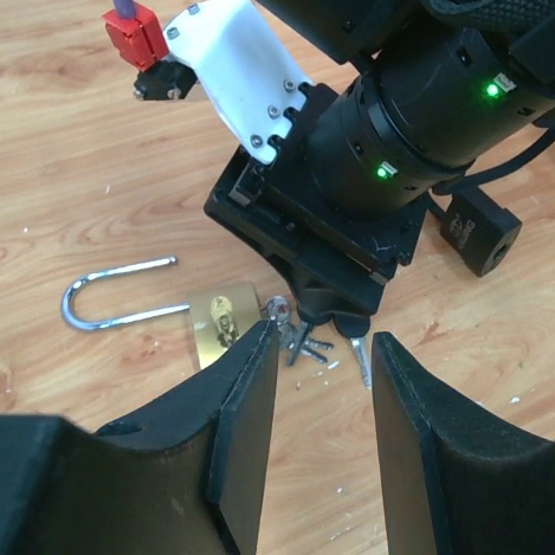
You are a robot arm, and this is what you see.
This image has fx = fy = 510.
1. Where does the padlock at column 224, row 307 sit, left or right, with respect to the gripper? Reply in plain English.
In this image, the padlock at column 224, row 307 sits on the gripper's left.
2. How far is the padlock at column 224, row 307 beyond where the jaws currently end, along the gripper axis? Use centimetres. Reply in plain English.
Only counting the approach direction, the padlock at column 224, row 307 is forward of the fingertip plane by 11.9 cm.
